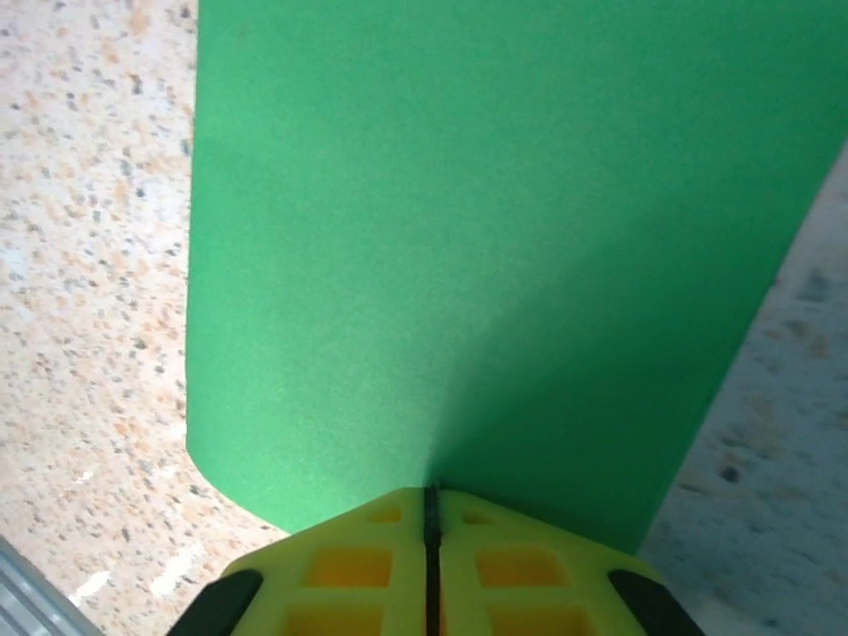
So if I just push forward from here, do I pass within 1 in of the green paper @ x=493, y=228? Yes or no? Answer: no
